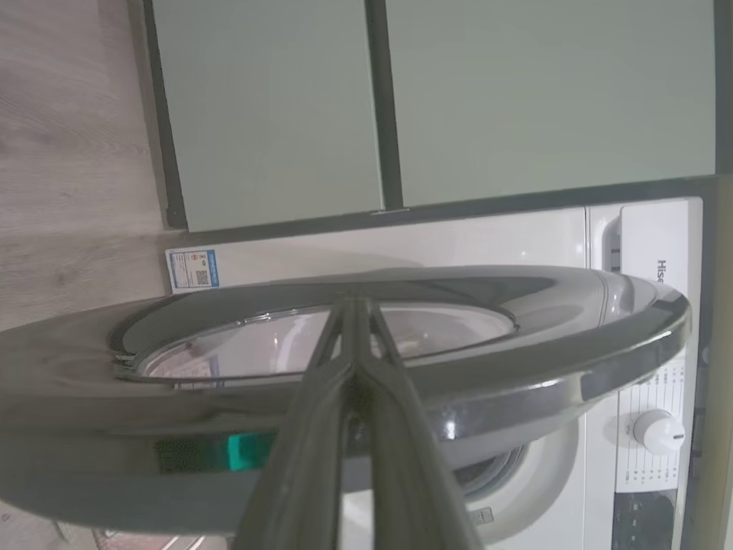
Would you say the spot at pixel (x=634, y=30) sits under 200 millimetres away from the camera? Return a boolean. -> false
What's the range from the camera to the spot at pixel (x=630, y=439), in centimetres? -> 50.2 centimetres
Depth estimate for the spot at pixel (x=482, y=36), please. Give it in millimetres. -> 451 millimetres
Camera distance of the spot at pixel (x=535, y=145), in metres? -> 0.456 metres
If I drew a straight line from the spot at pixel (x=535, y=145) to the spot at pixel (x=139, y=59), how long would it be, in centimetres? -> 60.2 centimetres
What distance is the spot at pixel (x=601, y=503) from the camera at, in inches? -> 20.8 inches
